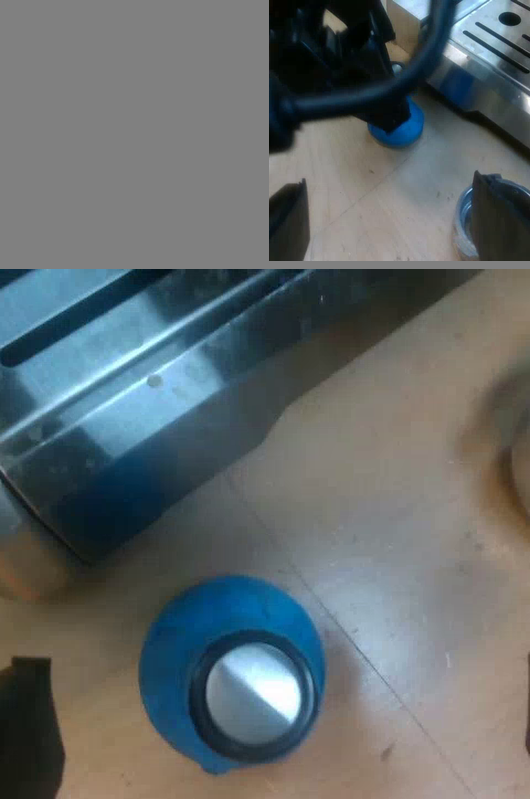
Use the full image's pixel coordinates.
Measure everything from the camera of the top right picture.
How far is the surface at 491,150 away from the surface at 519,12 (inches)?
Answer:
The distance is about 5.1 inches.
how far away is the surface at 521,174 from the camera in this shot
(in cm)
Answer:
It's roughly 27.8 centimetres from the lens.
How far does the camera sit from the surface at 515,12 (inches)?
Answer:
I'd say 12.2 inches.
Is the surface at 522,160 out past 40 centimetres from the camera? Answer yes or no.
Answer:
No.
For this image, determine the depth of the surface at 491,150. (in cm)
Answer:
Looks like 29.2 centimetres.
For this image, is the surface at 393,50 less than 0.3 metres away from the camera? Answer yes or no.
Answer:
No.
